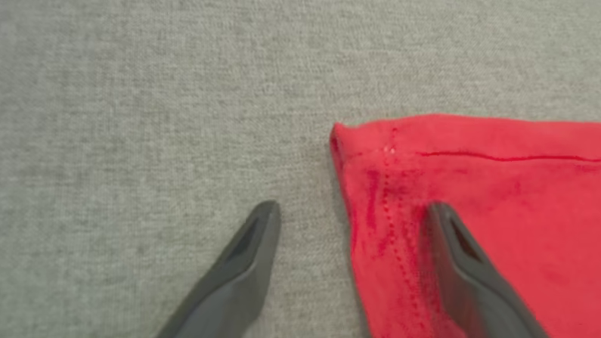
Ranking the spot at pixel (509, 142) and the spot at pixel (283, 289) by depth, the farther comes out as the spot at pixel (509, 142).
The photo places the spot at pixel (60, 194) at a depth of 9 cm.
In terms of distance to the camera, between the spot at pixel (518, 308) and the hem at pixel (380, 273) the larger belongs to the hem at pixel (380, 273).
